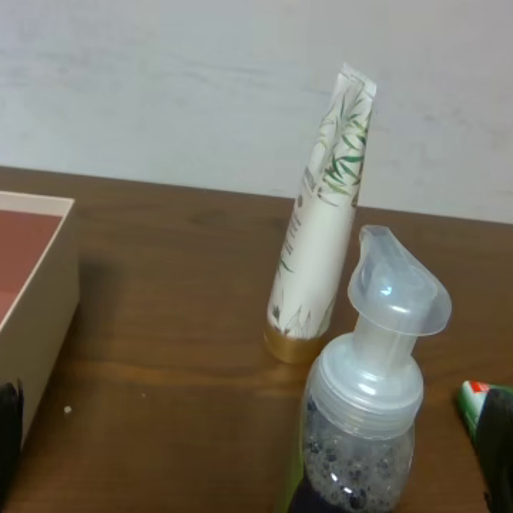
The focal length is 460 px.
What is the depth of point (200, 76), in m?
0.541
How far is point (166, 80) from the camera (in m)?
0.541
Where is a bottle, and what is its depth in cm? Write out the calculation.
Location: (364, 385)
Edge pixels: (313, 364), (422, 392)
Size in pixels = sqrt((422 - 313)^2 + (392 - 364)^2) = 113 px
Physical size ≈ 4.2 cm
Distance from the camera = focal length * physical size / size in pixels = 460 * 4.2 / 113 = 17.1 cm
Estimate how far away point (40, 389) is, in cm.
28.9
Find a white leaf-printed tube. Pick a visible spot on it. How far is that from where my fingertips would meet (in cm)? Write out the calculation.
Where the fingertips would meet: pixel (246, 424), depth ≈ 9.5 cm
White leaf-printed tube: pixel (301, 304), depth ≈ 32.6 cm
Forward = object depth - fingertip depth = 32.6 - 9.5 = 23.1 cm
Right of the fingertips ≈ 3.8 cm
Down from the fingertips ≈ 0.0 cm
Distance = sqrt(forward^2 + right^2 + down^2) = sqrt(23.1^2 + 3.8^2 + 0.0^2) = 23.4 cm
